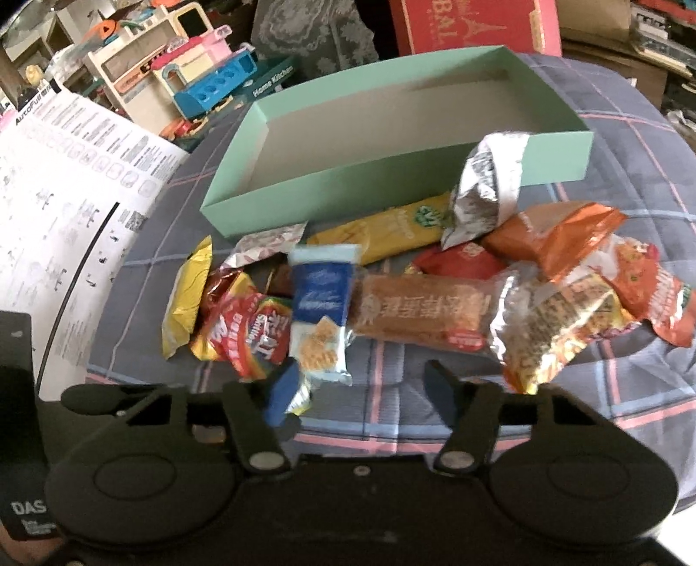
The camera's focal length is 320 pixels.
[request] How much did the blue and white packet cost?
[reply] Can't tell from the photo
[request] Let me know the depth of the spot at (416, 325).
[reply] 17.8 centimetres
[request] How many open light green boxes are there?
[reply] One
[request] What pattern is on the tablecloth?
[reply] Plaid, with crossing stripes
